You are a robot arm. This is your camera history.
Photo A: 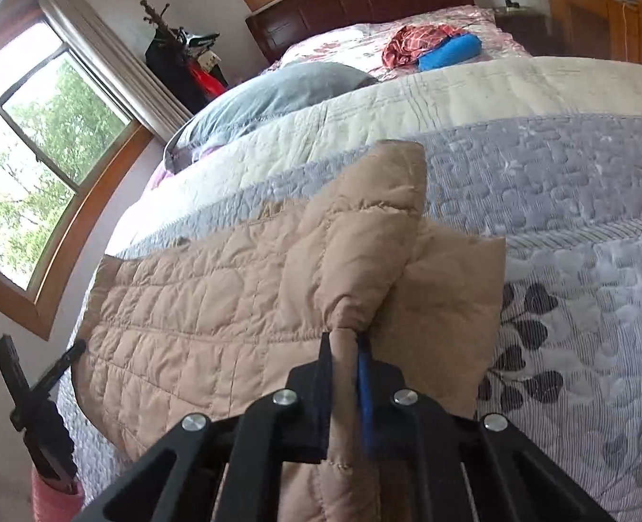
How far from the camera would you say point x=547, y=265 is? ~158 millimetres
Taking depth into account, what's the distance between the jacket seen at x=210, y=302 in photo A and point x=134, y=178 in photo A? ~1771 millimetres
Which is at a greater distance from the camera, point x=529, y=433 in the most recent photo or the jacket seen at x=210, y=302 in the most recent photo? the jacket seen at x=210, y=302 in the most recent photo
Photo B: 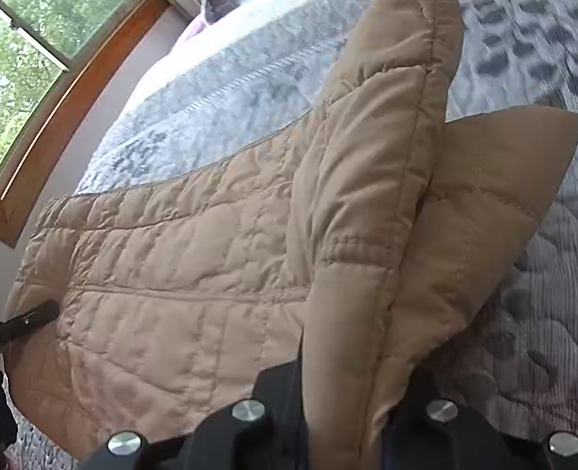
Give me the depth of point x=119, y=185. ~624 millimetres
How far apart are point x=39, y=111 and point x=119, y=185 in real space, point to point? ~1234 millimetres
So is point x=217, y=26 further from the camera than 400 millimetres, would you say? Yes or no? yes
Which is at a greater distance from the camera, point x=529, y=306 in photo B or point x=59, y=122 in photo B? point x=59, y=122 in photo B
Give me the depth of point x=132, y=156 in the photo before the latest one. ~1507 millimetres
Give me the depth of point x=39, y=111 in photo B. ~1441 millimetres
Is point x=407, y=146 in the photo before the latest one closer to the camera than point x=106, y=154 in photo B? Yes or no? yes
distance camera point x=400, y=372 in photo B ~86 millimetres
